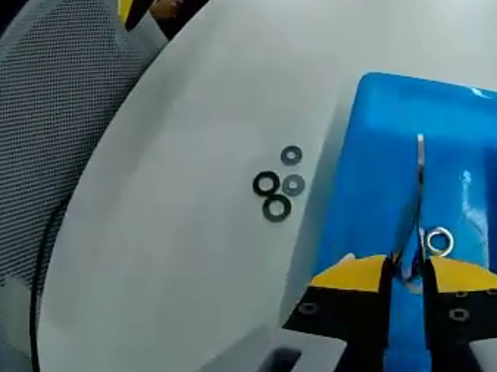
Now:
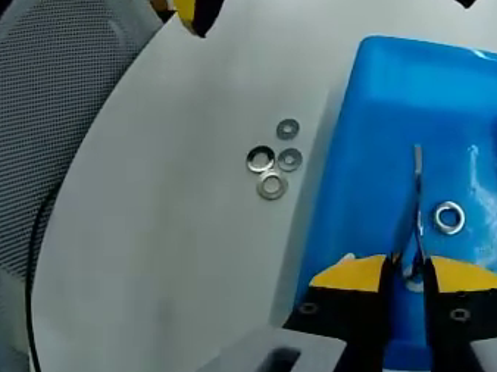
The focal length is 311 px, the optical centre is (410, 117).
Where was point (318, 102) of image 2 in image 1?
[320, 131]
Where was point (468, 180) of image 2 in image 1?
[460, 204]
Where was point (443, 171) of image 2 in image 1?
[437, 194]
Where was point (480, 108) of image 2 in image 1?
[471, 138]
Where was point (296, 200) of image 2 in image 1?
[300, 223]
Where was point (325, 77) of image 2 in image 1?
[326, 104]
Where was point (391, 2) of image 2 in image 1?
[390, 27]
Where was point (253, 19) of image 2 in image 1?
[257, 42]
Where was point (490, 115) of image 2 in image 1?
[481, 144]
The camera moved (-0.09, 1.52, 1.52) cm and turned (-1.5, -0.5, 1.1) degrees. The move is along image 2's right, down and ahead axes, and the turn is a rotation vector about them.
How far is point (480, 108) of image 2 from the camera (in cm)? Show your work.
Same point in image 1: (471, 138)
Lens distortion: small
With the camera's turn undone = (471, 138) rotated by (1.5, 0.5, -1.1) degrees = (474, 129)
Shift in y = 129 - 108 = 21 px
Pixels from centre = 129 - 117 = 12 px
Depth = (focal length * move down - pixels from centre * move ahead) / shift = (311 * 1.52 - 12 * 1.52) / 21 = (472.72 - 18.24) / 21 = 454.48 / 21 = 21.6 cm
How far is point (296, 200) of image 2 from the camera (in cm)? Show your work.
Same point in image 1: (300, 223)
Lens distortion: too large to triangulate
Depth by eye ≈ 16.6 cm
